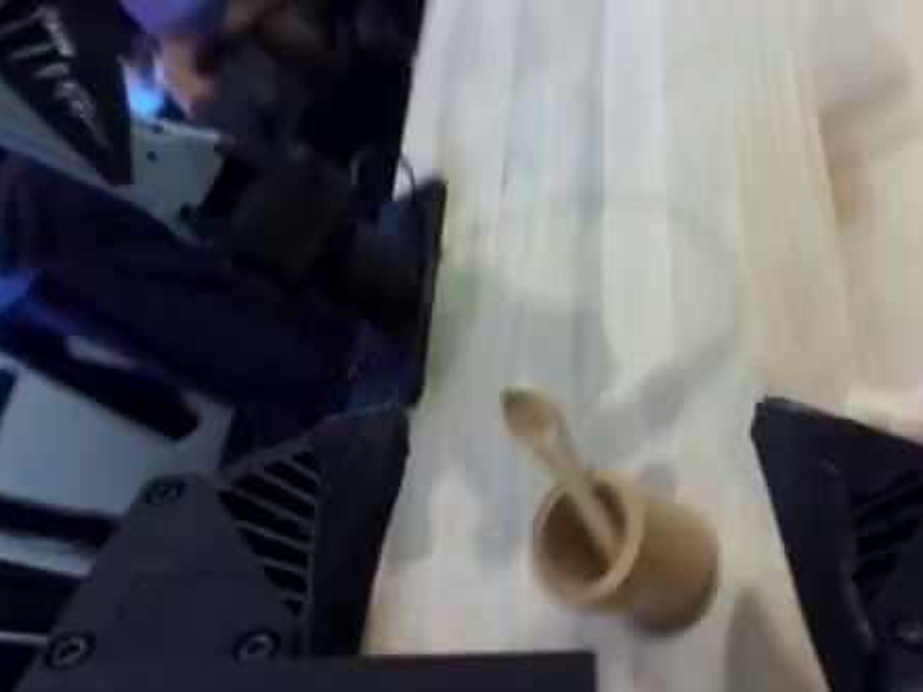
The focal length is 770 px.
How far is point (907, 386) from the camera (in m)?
0.308
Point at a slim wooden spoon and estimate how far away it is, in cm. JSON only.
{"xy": [531, 416], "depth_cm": 30.8}
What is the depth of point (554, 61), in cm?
57.0
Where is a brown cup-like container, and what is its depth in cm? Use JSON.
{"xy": [653, 586], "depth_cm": 30.6}
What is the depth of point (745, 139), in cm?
41.7
